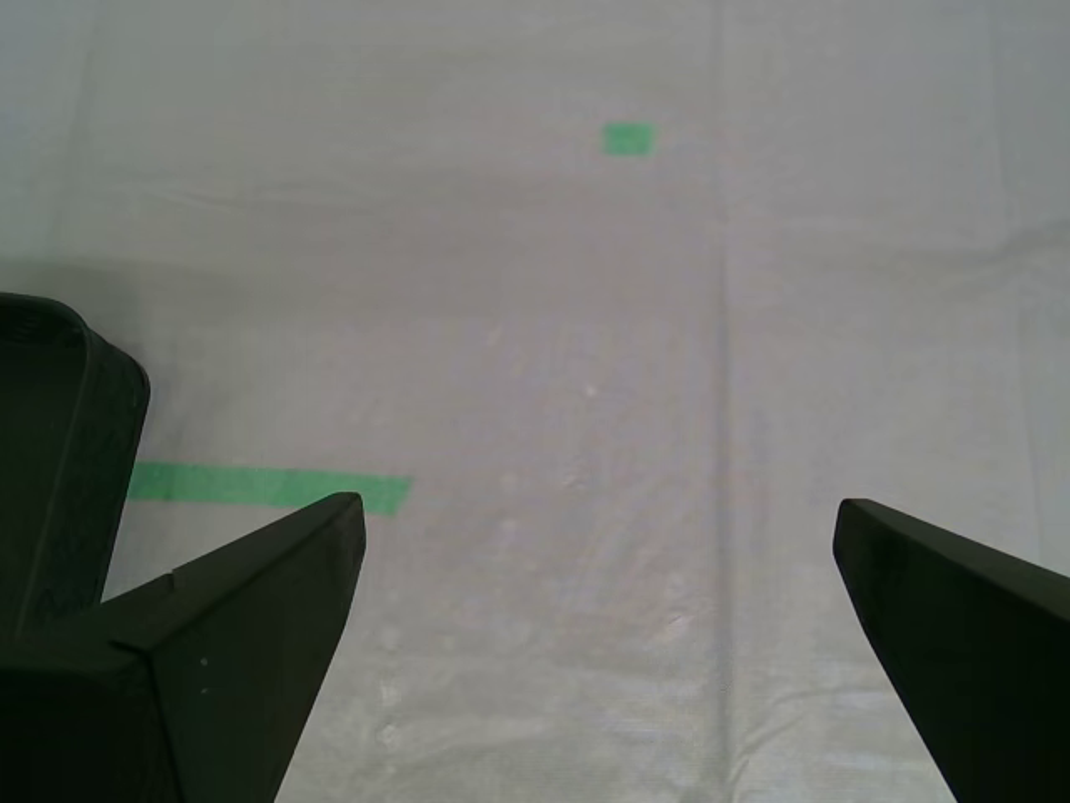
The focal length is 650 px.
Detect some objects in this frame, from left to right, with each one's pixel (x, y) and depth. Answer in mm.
dark green plastic bin: [74, 405]; 321 mm
green tape strip: [149, 480]; 319 mm
green tape strip: [619, 138]; 370 mm

